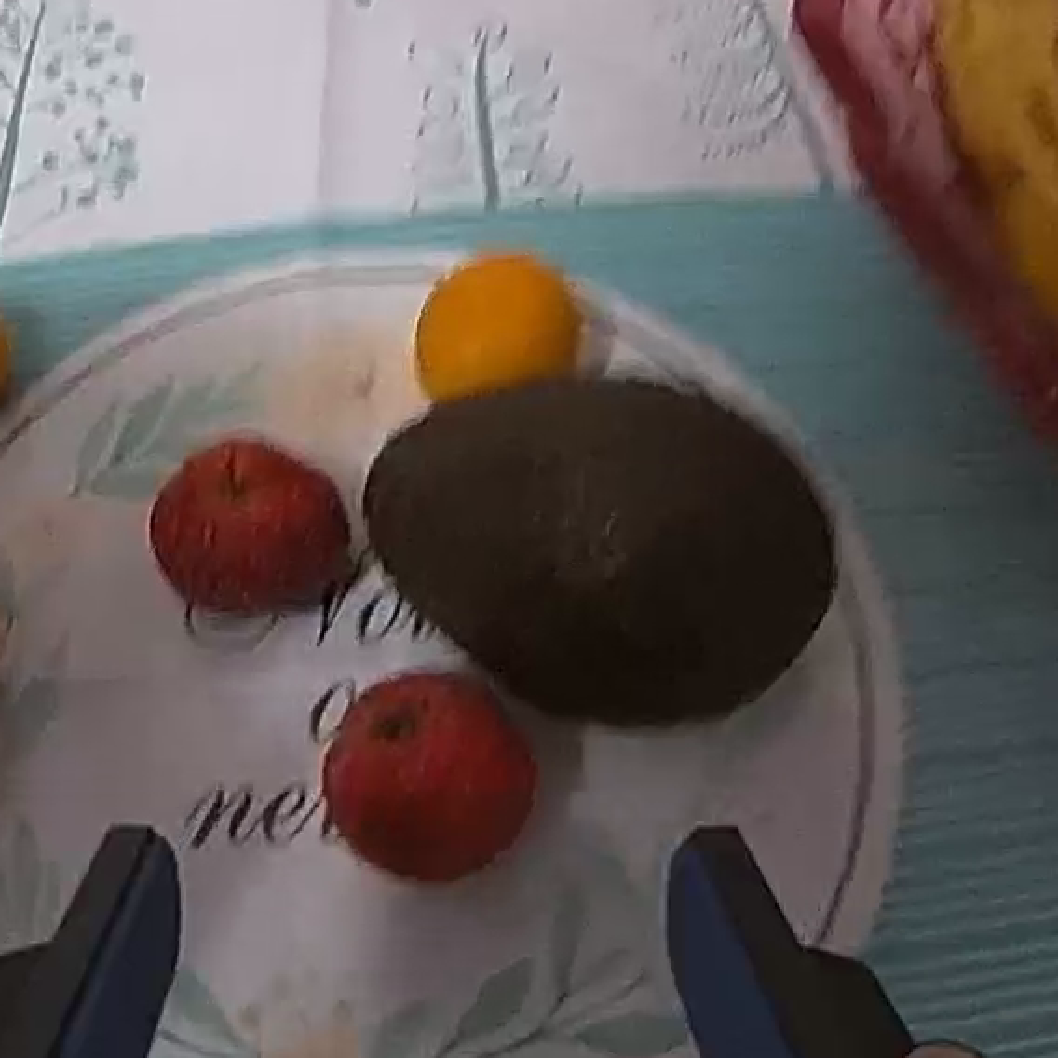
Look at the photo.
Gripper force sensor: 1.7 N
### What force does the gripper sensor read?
The gripper force sensor reads 1.7 N.

### Tell me the width of the small red apple at pixel (x=429, y=773) in the real world. Report lengths in meters. Leave out the unit.
0.033

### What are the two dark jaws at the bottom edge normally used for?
They are normally used for gripping and picking up objects.

### what depth is the small red apple at pixel (x=429, y=773) at
Report lengths in meters. Leave out the unit.
0.167

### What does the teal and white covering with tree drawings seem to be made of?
It seems to be made of fabric or a similar flexible sheet material.

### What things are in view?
I can see two red apples, a round orange fruit, a large dark avocado-shaped object, a round white surface with leaves and writing on it, a patterned cloth, part of something yellow and red, and two gripper jaws.

